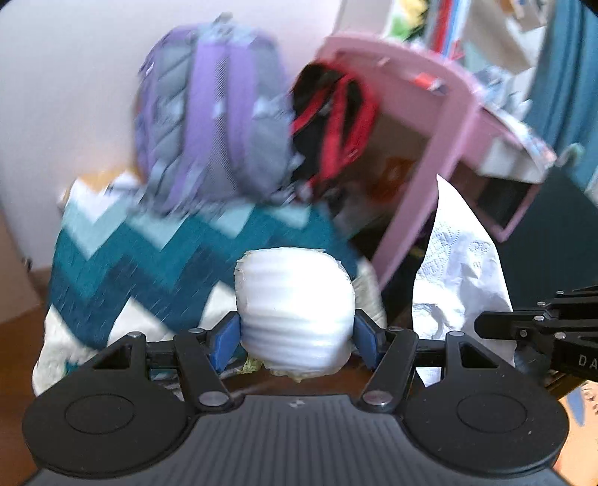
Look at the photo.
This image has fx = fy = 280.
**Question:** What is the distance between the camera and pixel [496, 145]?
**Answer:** roughly 13.9 inches

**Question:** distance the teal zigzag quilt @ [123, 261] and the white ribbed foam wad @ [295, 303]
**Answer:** roughly 15.8 inches

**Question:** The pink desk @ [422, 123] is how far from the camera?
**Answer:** roughly 18.3 inches

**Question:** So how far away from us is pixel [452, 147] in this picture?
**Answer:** roughly 15.8 inches

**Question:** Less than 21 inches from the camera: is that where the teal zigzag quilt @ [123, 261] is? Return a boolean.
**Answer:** true

